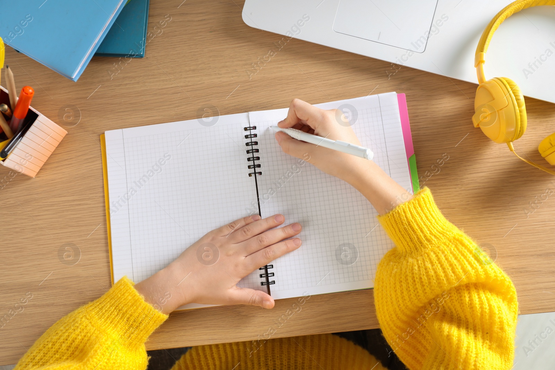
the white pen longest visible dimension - 11.5 centimetres
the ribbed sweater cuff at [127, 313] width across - 7.1 centimetres
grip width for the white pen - 0.9 centimetres
